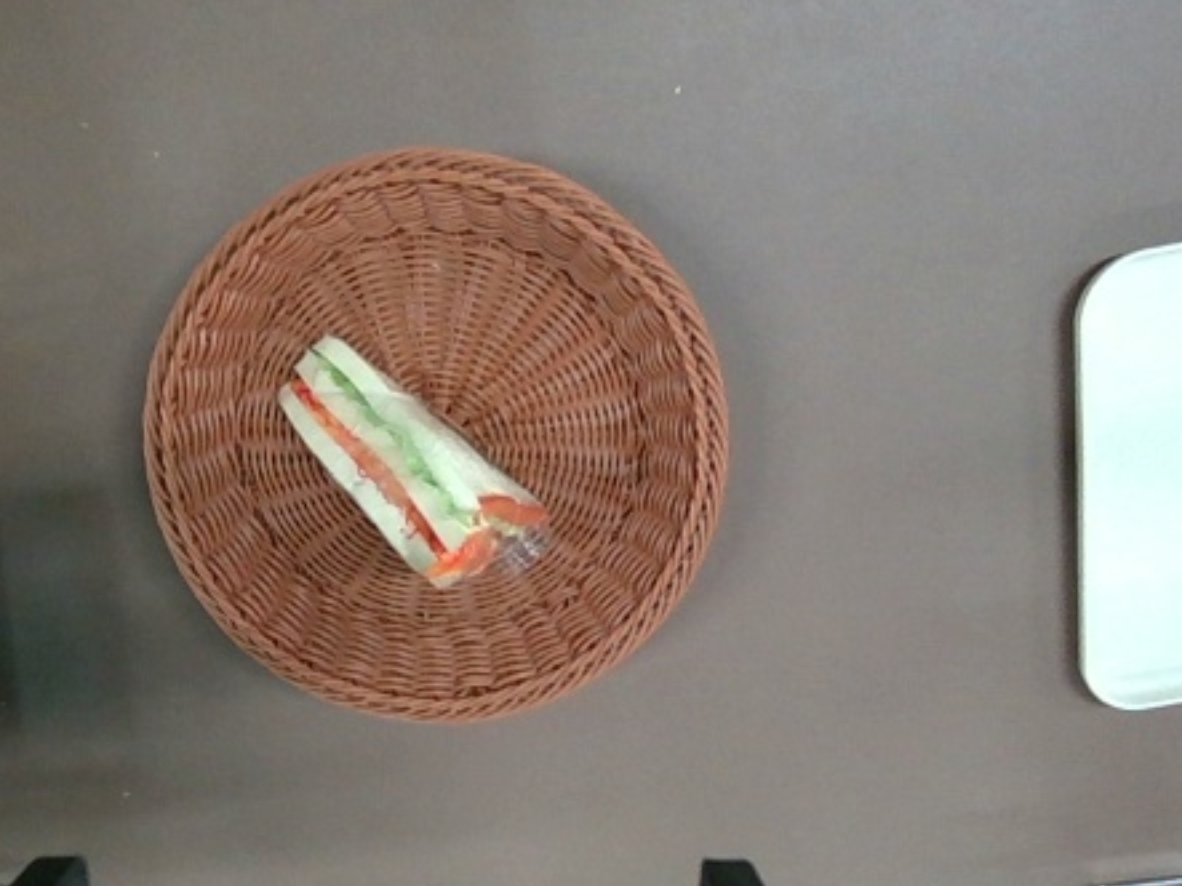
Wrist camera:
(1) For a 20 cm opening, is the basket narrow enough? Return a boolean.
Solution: false
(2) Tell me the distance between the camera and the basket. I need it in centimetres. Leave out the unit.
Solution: 54.2
